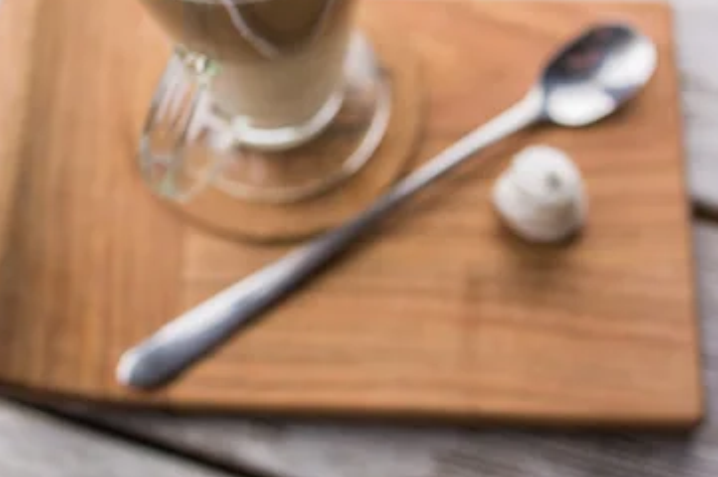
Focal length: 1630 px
The physical length of the metal teaspoon comes to roughly 182 millimetres.
The distance separating the metal teaspoon at (547, 100) and the wooden plank at (384, 299) is roughly 78 millimetres.
